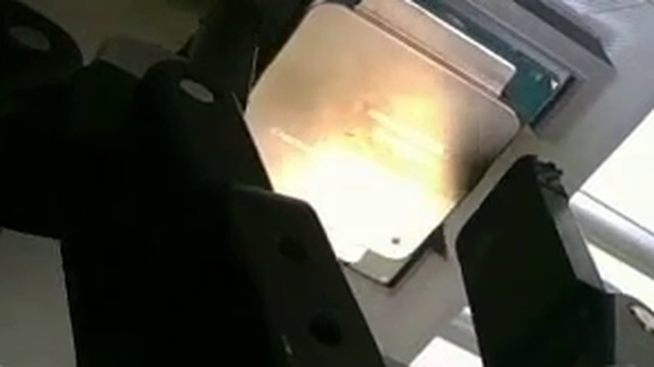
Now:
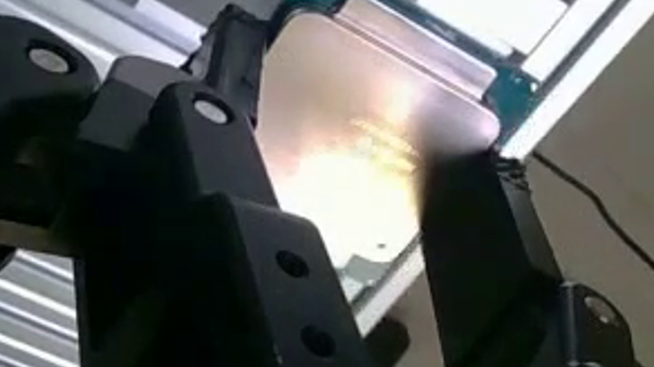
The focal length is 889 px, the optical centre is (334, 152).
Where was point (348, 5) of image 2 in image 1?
moved
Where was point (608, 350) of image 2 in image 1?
on the gripper
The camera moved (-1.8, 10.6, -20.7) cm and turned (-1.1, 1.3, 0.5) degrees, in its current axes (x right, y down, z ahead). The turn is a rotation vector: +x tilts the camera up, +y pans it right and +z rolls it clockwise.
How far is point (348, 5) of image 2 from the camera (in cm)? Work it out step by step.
In image 1: it moved, so can't triangulate
Depth by eye ≈ 13.5 cm
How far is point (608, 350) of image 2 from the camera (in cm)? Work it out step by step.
In image 1: it moves with the camera, so can't triangulate
Depth by eye ≈ 11.0 cm
